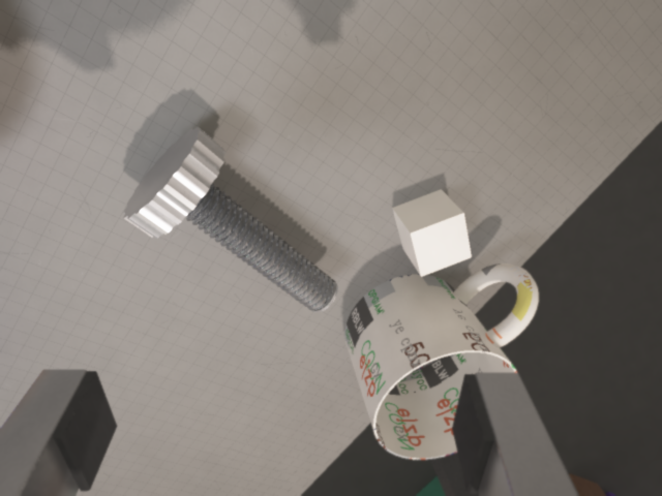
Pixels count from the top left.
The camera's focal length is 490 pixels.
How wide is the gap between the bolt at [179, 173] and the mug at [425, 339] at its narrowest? 3.4 cm
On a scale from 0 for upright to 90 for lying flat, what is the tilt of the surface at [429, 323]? 1 deg
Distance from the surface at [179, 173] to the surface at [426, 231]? 12.0 cm
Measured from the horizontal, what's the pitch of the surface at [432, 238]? 0 deg
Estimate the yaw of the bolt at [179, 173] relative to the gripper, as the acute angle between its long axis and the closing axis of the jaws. 47 deg
